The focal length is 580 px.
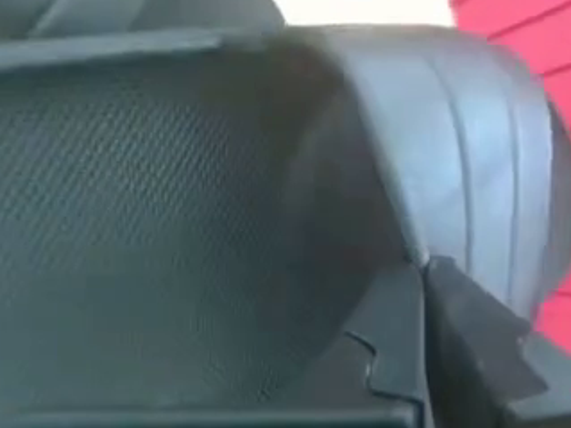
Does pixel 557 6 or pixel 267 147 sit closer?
pixel 267 147

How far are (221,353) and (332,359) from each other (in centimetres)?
8.6

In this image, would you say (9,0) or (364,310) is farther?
(9,0)

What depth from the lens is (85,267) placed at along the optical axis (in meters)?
0.137

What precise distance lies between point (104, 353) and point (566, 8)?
270 millimetres

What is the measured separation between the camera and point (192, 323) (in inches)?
5.76

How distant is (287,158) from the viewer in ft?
0.464

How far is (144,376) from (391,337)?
90mm

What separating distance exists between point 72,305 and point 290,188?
55 millimetres

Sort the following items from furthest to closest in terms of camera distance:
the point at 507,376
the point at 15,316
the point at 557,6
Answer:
the point at 557,6, the point at 15,316, the point at 507,376

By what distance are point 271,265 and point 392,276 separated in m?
0.060

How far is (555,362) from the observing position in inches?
2.45

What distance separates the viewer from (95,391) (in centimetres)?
14.0

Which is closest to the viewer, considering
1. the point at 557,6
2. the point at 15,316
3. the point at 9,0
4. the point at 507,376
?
the point at 507,376

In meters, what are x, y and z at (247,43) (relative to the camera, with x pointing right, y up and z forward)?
(-0.008, 0.039, 0.134)

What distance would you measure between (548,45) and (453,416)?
271 millimetres

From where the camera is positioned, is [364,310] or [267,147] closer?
[364,310]

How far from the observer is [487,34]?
33.1cm

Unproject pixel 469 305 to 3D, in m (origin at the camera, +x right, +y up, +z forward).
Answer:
(0.026, -0.013, 0.079)

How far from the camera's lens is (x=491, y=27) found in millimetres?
330

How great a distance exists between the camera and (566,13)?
0.917ft

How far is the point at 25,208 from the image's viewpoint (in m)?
0.130

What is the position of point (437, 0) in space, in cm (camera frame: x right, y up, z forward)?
(9.8, 13.7, 35.6)
